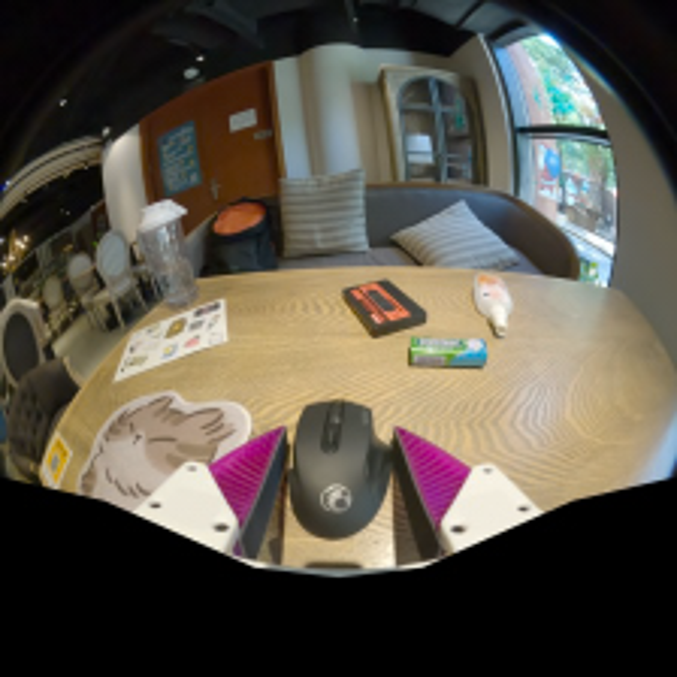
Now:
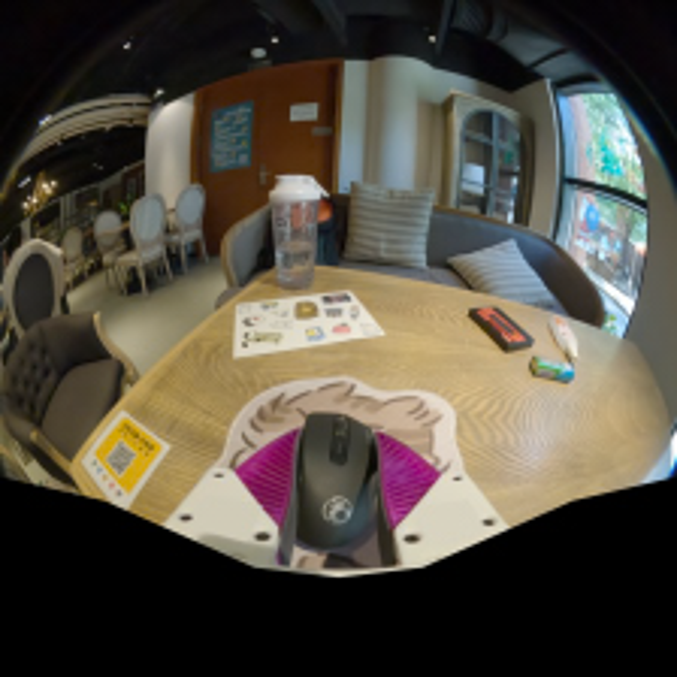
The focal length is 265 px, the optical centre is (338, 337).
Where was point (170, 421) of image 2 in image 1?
[74, 436]
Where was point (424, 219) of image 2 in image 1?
[358, 199]
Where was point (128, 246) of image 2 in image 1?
[101, 284]
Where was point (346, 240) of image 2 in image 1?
[282, 239]
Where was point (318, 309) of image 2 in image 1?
[185, 325]
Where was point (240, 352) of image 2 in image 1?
[118, 376]
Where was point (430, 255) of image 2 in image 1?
[371, 236]
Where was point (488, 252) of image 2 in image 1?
[434, 220]
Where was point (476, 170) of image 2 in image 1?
[420, 140]
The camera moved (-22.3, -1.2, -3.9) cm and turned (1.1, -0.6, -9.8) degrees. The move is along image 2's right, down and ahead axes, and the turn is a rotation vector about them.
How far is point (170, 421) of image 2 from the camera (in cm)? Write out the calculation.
Match in image 1: (74, 436)
Lens distortion: too large to triangulate
Depth ≈ 24.1 cm
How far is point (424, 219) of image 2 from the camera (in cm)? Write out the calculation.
Match in image 1: (358, 199)
Lens distortion: too large to triangulate
Depth ≈ 119.9 cm
